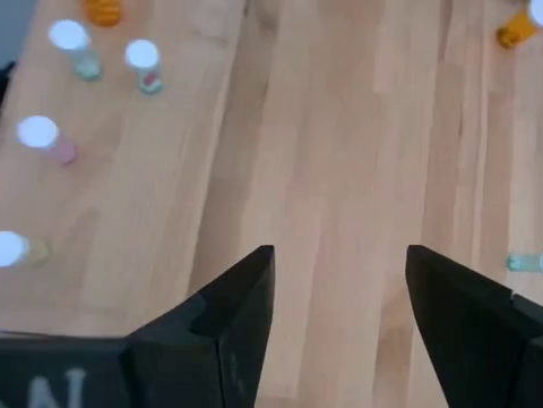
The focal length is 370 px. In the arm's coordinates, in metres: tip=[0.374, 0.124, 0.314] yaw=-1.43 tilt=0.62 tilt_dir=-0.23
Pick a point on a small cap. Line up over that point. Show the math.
Small cap: pixel (2, 249)
Spot straight below the gripper: (238, 275)
Offset right in the image ≈ -0.184 m
Offset up in the image ≈ 0.015 m
Image right, in the arm's axes = (cos(yaw), sin(yaw)) = (cos(-1.43), sin(-1.43)) = (0.140, -0.990)
Image up, in the arm's axes = (-sin(yaw), cos(yaw)) = (0.990, 0.140)
Move = offset right × image right + offset up × image up = -0.184 × (0.140, -0.990) + 0.015 × (0.990, 0.140) = (-0.011, 0.184) m
Goal = tip + move = (0.374, 0.124) + (-0.011, 0.184) = (0.363, 0.308) m
Length of the move = √((-0.011)² + 0.184²) = 0.184 m
Lined up before moving (within 0.02 m)? 0.184 ≥ 0.02, so no
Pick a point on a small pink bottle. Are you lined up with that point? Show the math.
Small pink bottle: pixel (37, 130)
Spot straight below the gripper: (238, 275)
Offset right in the image ≈ -0.174 m
Offset up in the image ≈ 0.108 m
Image right, in the arm's axes = (cos(yaw), sin(yaw)) = (cos(-1.43), sin(-1.43)) = (0.140, -0.990)
Image up, in the arm's axes = (-sin(yaw), cos(yaw)) = (0.990, 0.140)
Move = offset right × image right + offset up × image up = -0.174 × (0.140, -0.990) + 0.108 × (0.990, 0.140) = (0.083, 0.187) m
Goal = tip + move = (0.374, 0.124) + (0.083, 0.187) = (0.457, 0.311) m
Length of the move = √(0.083² + 0.187²) = 0.205 m
Lined up (within 0.02 m)? 0.205 ≥ 0.02, so no
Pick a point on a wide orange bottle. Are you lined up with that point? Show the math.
Wide orange bottle: pixel (105, 18)
Spot straight below the gripper: (238, 275)
Offset right in the image ≈ -0.150 m
Offset up in the image ≈ 0.250 m
Image right, in the arm's axes = (cos(yaw), sin(yaw)) = (cos(-1.43), sin(-1.43)) = (0.140, -0.990)
Image up, in the arm's axes = (-sin(yaw), cos(yaw)) = (0.990, 0.140)
Move = offset right × image right + offset up × image up = -0.150 × (0.140, -0.990) + 0.250 × (0.990, 0.140) = (0.227, 0.183) m
Goal = tip + move = (0.374, 0.124) + (0.227, 0.183) = (0.601, 0.307) m
Length of the move = √(0.227² + 0.183²) = 0.292 m
Lined up (within 0.02 m)? 0.292 ≥ 0.02, so no
